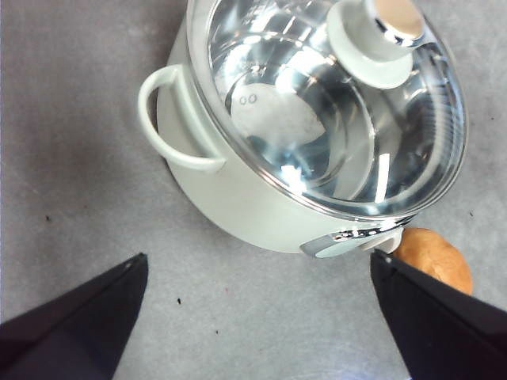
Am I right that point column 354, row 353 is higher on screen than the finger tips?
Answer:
No.
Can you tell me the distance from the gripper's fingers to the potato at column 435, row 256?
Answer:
The potato at column 435, row 256 sits 283 mm from the gripper's fingertips.
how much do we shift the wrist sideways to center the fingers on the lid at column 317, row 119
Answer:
The left-right offset of the lid at column 317, row 119 with respect to the end effector is 65 mm right.
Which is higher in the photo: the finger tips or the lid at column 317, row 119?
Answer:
In the photo, the lid at column 317, row 119 appears higher than the finger tips.
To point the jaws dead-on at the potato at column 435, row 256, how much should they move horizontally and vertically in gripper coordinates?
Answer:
To center the potato at column 435, row 256 on the tool axis, the gripper moves 172 mm right and 113 mm down.
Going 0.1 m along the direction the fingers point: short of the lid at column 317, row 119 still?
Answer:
yes
